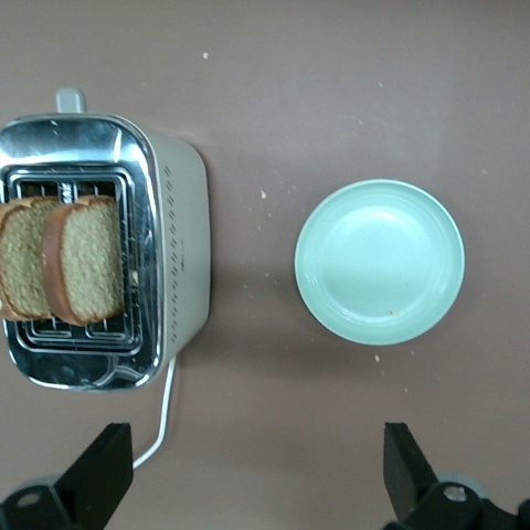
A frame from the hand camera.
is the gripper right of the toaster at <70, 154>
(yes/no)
yes

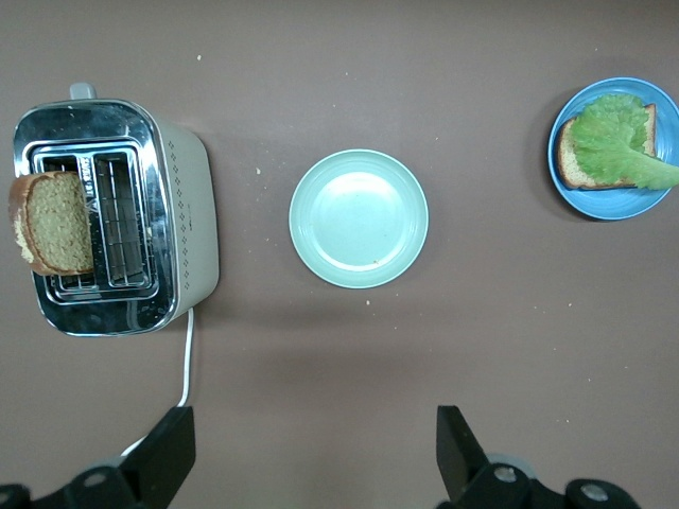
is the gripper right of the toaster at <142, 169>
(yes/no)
yes

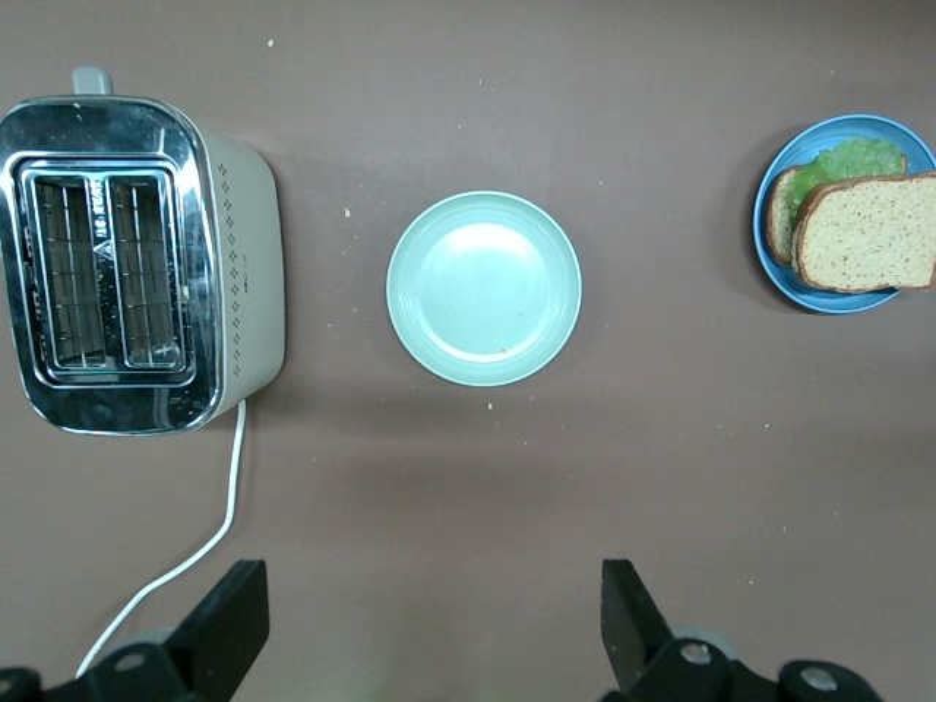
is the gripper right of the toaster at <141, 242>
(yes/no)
yes

